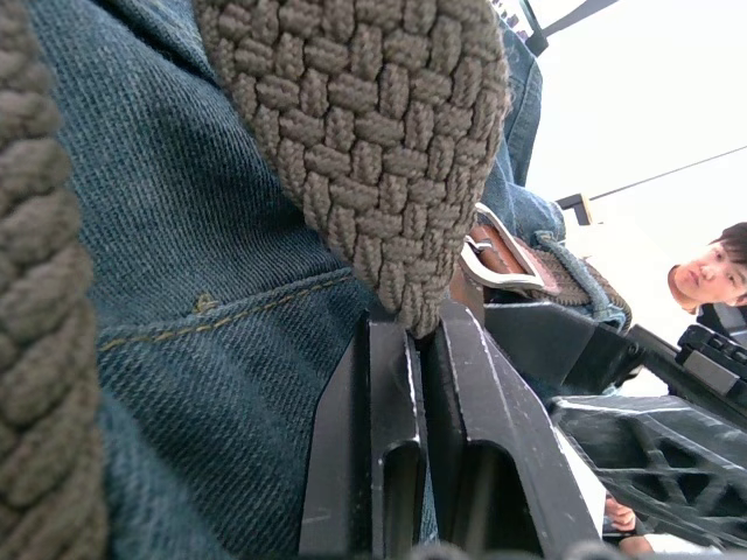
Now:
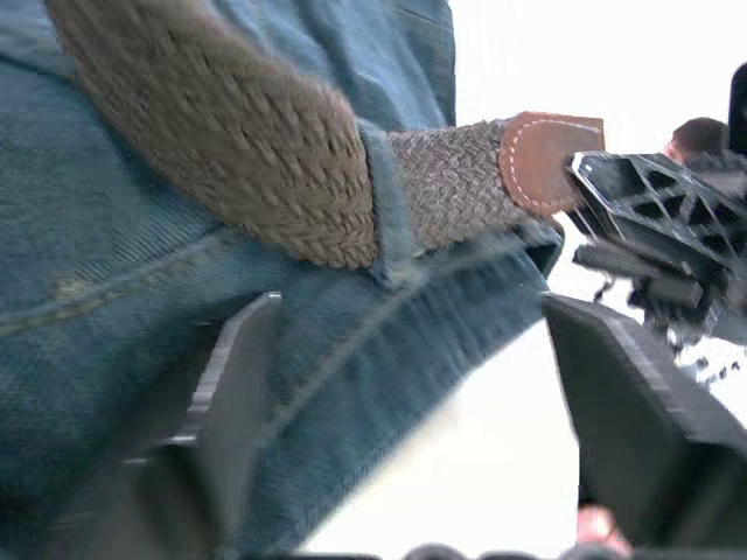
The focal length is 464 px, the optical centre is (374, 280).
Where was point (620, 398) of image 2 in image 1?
on the gripper
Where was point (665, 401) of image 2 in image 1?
on the gripper
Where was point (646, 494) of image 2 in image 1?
on the gripper
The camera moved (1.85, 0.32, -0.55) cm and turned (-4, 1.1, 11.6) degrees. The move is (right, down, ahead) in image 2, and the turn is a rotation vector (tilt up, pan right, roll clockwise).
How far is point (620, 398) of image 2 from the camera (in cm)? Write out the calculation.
Match in image 1: it moves with the camera, so can't triangulate
Depth by eye ≈ 7.1 cm
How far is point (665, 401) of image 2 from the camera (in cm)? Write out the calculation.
Match in image 1: it moves with the camera, so can't triangulate
Depth by eye ≈ 6.0 cm
